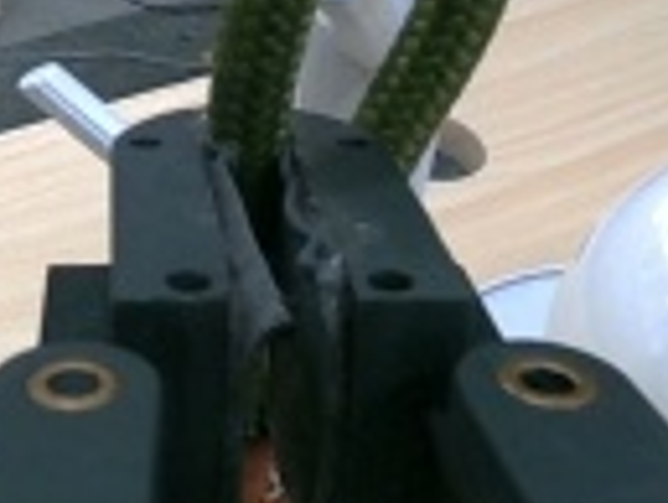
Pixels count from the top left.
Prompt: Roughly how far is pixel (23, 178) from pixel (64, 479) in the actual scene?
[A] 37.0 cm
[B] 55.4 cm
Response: [A] 37.0 cm

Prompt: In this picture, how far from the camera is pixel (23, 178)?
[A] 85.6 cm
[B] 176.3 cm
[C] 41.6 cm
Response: [C] 41.6 cm

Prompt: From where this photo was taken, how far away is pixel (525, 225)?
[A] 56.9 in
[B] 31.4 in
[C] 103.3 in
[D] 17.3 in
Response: [D] 17.3 in

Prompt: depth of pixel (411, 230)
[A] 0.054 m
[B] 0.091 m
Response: [B] 0.091 m

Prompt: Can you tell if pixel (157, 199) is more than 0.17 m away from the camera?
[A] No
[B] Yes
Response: [A] No

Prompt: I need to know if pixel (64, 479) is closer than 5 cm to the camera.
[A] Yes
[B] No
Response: [B] No

